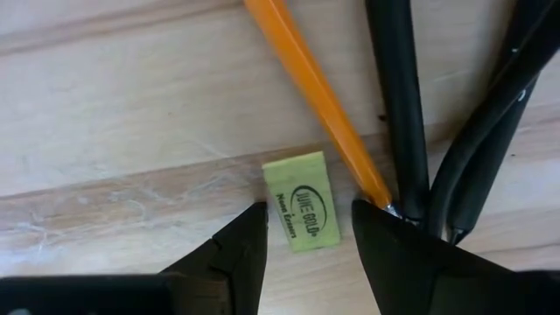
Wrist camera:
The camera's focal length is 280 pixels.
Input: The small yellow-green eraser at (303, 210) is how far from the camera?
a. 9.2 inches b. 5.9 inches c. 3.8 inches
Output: c
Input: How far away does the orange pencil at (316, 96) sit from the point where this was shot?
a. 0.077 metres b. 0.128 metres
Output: a
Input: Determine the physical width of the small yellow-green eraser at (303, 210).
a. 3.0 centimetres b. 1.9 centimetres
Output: b
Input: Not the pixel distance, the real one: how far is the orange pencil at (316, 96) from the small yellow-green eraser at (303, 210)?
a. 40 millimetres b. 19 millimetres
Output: a
